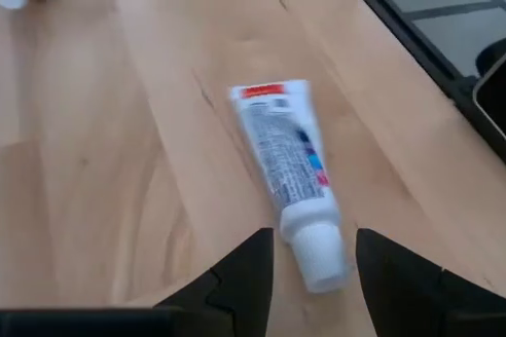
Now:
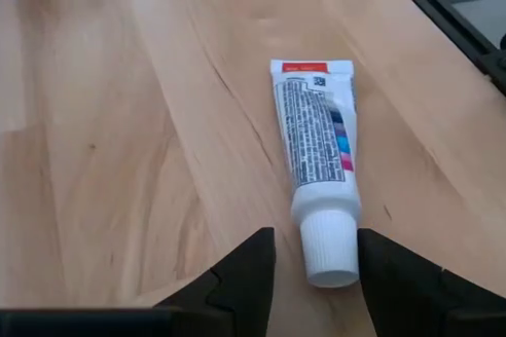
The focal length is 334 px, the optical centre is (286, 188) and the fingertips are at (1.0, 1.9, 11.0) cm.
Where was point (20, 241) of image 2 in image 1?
[16, 249]
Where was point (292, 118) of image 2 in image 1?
[264, 143]
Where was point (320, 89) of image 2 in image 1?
[282, 111]
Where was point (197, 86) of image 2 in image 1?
[185, 104]
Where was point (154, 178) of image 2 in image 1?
[143, 191]
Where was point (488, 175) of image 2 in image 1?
[449, 192]
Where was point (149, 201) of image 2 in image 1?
[139, 213]
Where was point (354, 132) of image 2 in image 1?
[321, 147]
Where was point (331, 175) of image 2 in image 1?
[311, 192]
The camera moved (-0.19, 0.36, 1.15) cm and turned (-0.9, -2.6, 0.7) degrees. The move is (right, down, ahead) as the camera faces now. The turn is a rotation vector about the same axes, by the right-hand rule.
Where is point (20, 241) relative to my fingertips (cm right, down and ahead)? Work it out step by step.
In image 1: (16, 249)
Lens distortion: small
Without the rotation = (16, 249) rotated by (0.9, 2.6, -0.7) degrees = (42, 245)
Shift in x = 42 - 20 = 22 px
Pixels from centre = 42 - 286 = -244 px
Depth = (focal length * move right - pixels from centre * move ahead) / shift = (334 * (-0.19) - (-244) * 1.15) / 22 = (-63.46 - (-280.6)) / 22 = 217.14 / 22 = 9.9 cm
Right of the camera = (x - centre x) * depth / focal length = (20 - 286) * 9.9 / 334 = -7.9 cm
Down from the camera = (y - centre y) * depth / focal length = (241 - 188) * 9.9 / 334 = 1.6 cm
From the fingertips = (right, down, depth) - fingertips = (-7.9, 1.6, 9.9) - (1.0, 1.9, 11.0) = (-8.9, -0.3, -1.1) cm
Between the fingers? no
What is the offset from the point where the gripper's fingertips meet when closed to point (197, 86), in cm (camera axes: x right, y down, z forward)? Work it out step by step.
In image 1: (185, 104)
Lens distortion: small
Without the rotation = (185, 104) rotated by (0.9, 2.6, -0.7) degrees = (200, 101)
Shift in y = 101 - 86 = 15 px
Pixels from centre = 101 - 188 = -87 px
Depth = (focal length * move down - pixels from centre * move ahead) / shift = (334 * 0.36 - (-87) * 1.15) / 15 = (120.24 - (-100.05)) / 15 = 220.29 / 15 = 14.7 cm
Right of the camera = (x - centre x) * depth / focal length = (197 - 286) * 14.7 / 334 = -3.9 cm
Down from the camera = (y - centre y) * depth / focal length = (86 - 188) * 14.7 / 334 = -4.5 cm
From the fingertips = (right, down, depth) - fingertips = (-3.9, -4.5, 14.7) - (1.0, 1.9, 11.0) = (-4.9, -6.4, 3.7) cm
Between the fingers? no
